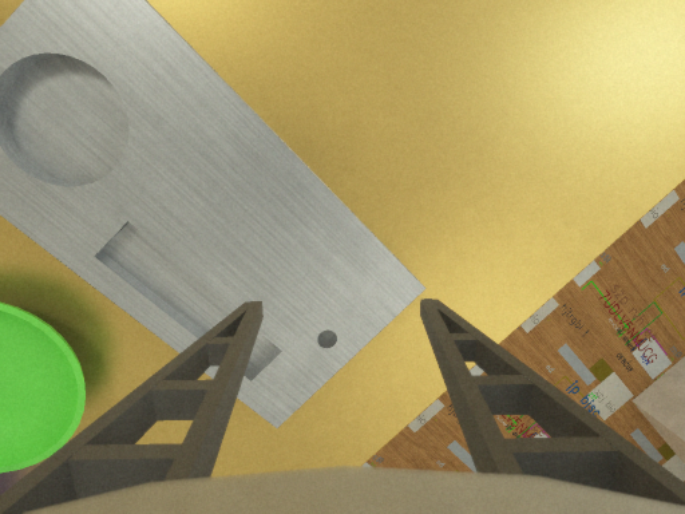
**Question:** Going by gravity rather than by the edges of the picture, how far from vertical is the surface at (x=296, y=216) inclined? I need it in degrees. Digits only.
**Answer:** 90

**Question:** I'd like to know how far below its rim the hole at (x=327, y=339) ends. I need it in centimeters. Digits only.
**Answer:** 0.9

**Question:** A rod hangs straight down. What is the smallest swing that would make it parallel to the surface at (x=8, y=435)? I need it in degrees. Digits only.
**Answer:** 51

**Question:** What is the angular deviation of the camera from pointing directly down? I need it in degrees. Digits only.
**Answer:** 18

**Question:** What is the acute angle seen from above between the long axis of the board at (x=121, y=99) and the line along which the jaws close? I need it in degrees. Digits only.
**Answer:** 47

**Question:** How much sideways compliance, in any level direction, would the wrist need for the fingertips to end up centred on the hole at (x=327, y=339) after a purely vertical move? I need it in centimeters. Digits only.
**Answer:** 4.6

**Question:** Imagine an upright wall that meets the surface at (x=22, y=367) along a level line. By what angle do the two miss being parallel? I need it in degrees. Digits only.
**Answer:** 90

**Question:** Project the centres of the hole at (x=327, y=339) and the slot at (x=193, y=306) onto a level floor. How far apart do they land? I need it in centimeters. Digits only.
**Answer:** 6.2

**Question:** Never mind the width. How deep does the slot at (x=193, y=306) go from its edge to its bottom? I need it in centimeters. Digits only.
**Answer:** 0.9

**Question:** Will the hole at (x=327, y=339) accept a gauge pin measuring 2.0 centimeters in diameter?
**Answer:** no

